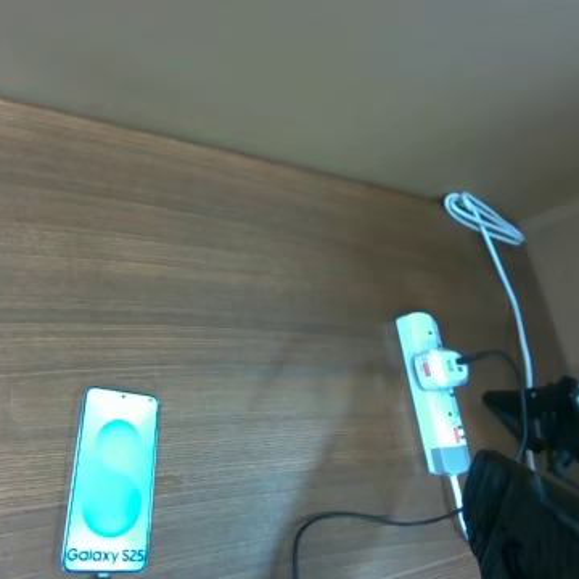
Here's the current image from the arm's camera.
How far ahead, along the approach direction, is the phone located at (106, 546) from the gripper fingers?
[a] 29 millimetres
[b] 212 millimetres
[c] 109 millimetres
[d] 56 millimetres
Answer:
b
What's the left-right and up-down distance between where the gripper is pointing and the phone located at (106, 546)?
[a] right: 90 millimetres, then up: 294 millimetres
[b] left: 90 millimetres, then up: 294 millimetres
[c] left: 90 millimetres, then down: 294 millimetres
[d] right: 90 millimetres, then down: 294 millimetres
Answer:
c
